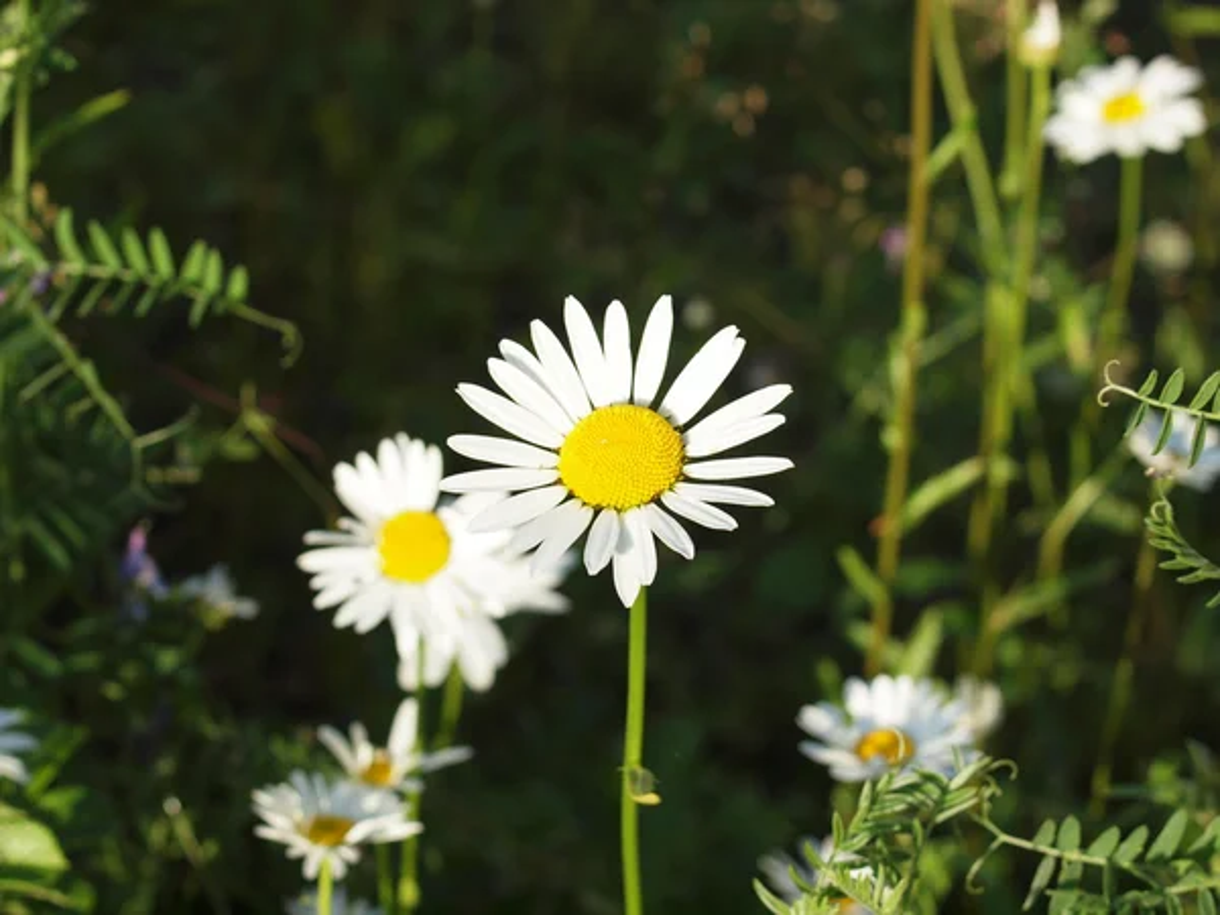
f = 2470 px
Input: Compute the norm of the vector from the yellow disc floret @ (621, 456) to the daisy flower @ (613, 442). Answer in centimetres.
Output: Approx. 0.4 centimetres.
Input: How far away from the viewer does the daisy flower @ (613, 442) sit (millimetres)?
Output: Approx. 335 millimetres.
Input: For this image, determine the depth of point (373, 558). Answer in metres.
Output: Approx. 0.404 metres.
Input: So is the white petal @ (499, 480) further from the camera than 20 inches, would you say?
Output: No.
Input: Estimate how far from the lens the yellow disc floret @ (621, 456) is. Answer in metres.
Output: Approx. 0.332 metres.
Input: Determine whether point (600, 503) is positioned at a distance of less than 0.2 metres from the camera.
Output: No.
